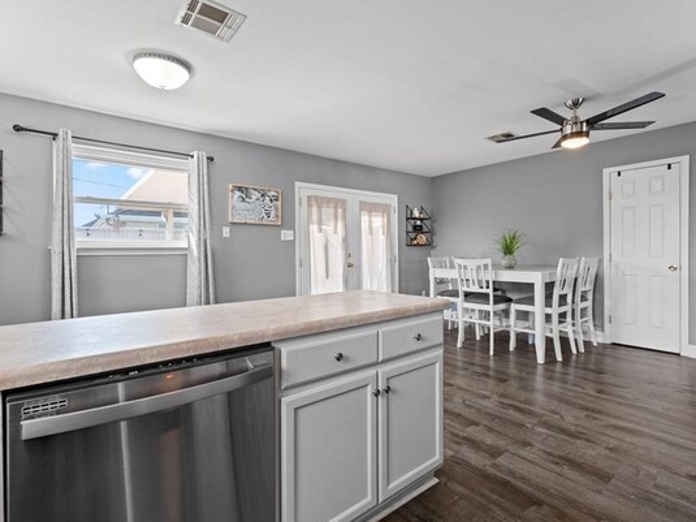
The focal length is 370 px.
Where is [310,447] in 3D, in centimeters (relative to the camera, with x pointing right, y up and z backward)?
(-14, -68, -135)

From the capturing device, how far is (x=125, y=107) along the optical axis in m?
3.28

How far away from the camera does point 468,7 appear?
1993 millimetres

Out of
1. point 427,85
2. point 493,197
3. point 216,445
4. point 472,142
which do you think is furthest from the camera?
point 493,197

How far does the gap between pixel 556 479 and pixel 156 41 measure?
331 centimetres

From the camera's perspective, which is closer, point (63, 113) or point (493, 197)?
point (63, 113)

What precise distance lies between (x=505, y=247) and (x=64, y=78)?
179 inches

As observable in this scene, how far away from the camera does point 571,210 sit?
15.8 ft

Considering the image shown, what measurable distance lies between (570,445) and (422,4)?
2.60 meters

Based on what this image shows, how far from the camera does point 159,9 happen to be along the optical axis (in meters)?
1.98

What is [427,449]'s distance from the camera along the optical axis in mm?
1778

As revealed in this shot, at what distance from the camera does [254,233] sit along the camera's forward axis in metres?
4.37

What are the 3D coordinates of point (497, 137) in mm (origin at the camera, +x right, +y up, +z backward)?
(1707, 1411, -4261)

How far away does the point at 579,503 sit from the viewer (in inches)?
66.8

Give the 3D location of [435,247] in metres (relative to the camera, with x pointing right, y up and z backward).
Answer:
(1.52, 0.23, -6.50)

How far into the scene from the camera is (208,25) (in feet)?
6.94

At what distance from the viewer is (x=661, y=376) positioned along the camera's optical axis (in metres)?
3.31

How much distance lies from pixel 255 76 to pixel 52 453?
2607 millimetres

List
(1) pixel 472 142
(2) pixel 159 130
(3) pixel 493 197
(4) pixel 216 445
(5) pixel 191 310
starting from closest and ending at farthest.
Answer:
(4) pixel 216 445 → (5) pixel 191 310 → (2) pixel 159 130 → (1) pixel 472 142 → (3) pixel 493 197

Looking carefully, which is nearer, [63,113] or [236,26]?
[236,26]

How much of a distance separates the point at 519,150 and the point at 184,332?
4.90 meters

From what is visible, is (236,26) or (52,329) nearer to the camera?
(52,329)

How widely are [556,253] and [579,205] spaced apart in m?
0.67
